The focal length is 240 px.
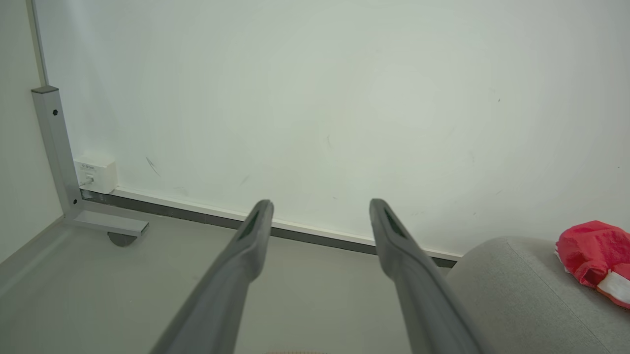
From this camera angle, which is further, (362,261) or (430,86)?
(362,261)

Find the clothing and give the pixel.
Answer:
[593,253]

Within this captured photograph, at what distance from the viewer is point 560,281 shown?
0.44 m

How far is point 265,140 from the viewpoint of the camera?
25.95 inches

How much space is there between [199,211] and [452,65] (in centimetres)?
81.5

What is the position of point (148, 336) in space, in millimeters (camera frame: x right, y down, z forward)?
(-345, 308, 477)

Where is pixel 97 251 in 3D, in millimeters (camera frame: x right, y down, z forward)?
(-567, 165, 599)

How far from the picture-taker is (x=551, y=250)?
511mm

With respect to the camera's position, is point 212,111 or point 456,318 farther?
point 212,111

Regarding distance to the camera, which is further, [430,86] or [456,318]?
[430,86]

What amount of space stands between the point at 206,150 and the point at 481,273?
770 mm

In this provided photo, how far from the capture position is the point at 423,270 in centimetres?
7.0

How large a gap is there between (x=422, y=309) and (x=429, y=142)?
0.70m

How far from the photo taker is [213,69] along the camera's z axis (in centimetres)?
56.7

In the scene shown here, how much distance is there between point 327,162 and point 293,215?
0.21 meters

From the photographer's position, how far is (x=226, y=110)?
0.61 metres

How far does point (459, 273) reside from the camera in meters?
0.62

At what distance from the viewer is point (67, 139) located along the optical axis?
50.3 centimetres
